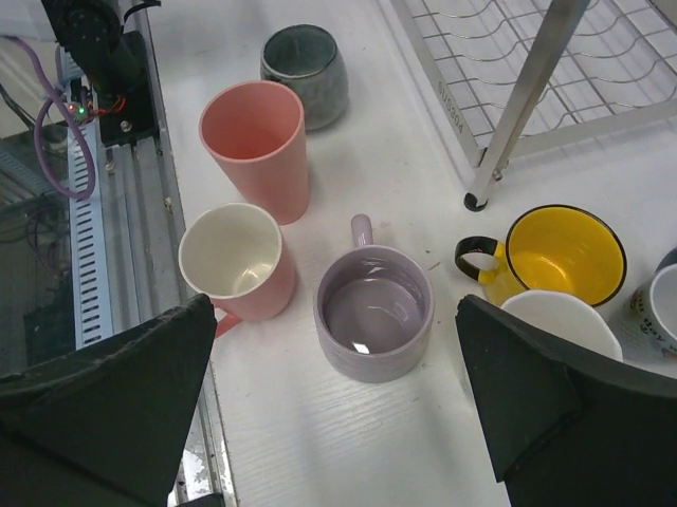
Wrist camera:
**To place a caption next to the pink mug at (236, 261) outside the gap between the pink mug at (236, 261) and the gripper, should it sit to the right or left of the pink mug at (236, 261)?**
left

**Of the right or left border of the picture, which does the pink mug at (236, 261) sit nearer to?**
left

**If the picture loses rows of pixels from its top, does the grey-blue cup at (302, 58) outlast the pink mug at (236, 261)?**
no

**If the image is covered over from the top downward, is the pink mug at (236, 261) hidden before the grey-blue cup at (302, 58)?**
no

